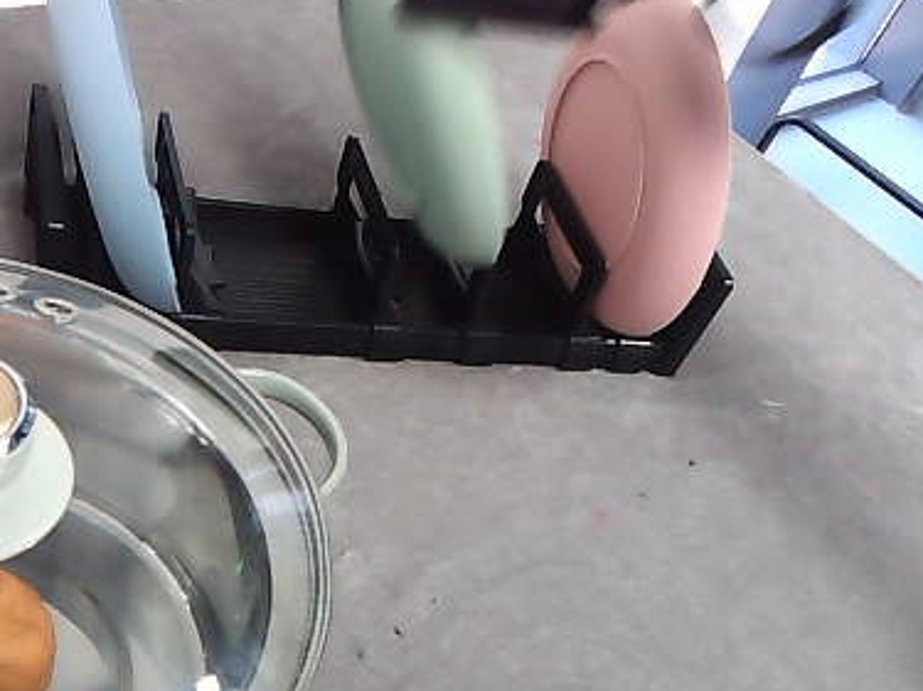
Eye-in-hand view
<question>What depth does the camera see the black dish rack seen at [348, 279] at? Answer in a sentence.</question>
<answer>The depth at the black dish rack seen at [348, 279] is 69.5cm.</answer>
